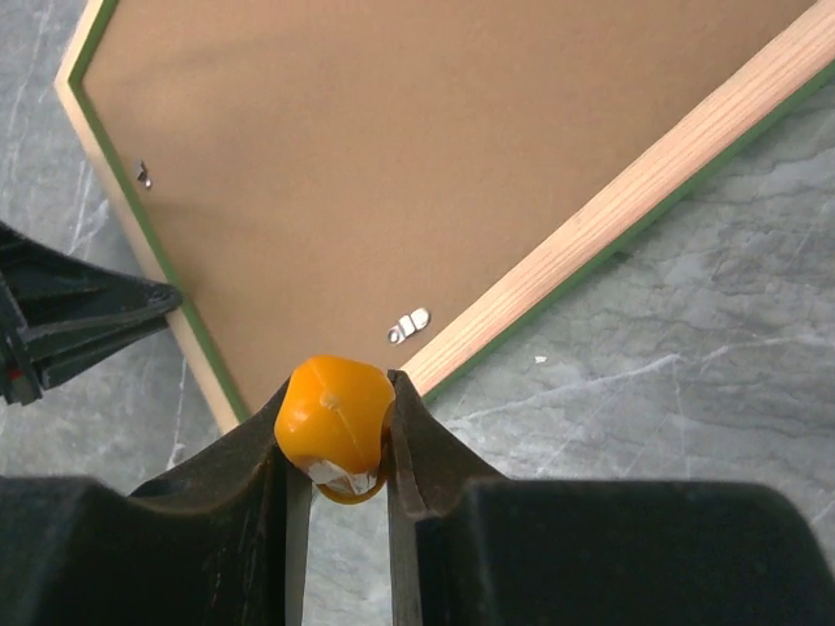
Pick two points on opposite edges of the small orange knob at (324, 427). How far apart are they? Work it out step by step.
Actual span ≈ 1.9 cm
Opposite edges: (276, 422), (385, 435)
Span in the image = √((385 - 276)² + (435 - 422)²) = 110 px
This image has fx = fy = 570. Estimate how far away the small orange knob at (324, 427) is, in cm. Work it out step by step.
Depth = focal length × actual span / span in the image = 570 × 1.9 / 110 = 9.8 cm
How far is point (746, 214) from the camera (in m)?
0.175
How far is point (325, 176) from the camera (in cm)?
26.4
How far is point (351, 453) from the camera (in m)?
0.097
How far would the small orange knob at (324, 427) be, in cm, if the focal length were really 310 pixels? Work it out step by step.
Depth = focal length × actual span / span in the image = 310 × 1.9 / 110 = 5.4 cm
